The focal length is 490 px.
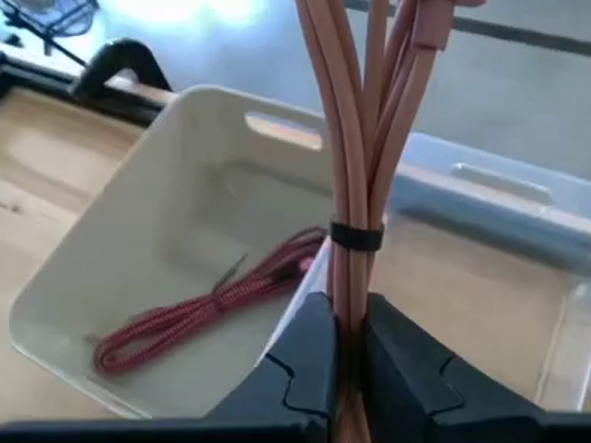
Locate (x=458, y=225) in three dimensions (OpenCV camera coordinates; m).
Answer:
(0.110, 0.003, 0.322)

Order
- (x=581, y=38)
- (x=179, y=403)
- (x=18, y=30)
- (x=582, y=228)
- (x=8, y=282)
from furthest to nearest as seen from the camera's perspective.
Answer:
(x=18, y=30) → (x=581, y=38) → (x=8, y=282) → (x=179, y=403) → (x=582, y=228)

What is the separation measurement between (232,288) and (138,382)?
0.273 feet

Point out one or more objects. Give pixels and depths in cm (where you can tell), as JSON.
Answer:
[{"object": "bundled pink cable", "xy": [355, 155]}, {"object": "red cable", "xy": [209, 308]}, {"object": "white bin", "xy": [87, 282], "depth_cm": 29.3}]

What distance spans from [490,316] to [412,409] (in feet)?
0.84

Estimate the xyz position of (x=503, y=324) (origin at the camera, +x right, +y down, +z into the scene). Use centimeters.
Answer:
(12.7, 6.3, 29.0)

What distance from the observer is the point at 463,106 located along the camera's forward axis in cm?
150.5

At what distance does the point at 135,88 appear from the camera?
17.50 inches

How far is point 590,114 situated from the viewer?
4.661 feet

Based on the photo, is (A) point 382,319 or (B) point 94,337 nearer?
(A) point 382,319

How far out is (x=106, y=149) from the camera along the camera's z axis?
0.42 metres

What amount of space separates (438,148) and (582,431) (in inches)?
10.14

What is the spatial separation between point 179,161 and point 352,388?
27.4 cm

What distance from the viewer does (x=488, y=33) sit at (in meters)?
1.67

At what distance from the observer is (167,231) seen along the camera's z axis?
1.134 feet

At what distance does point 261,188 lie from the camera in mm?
367

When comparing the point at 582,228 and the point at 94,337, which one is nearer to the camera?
the point at 582,228

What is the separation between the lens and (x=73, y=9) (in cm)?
184.2
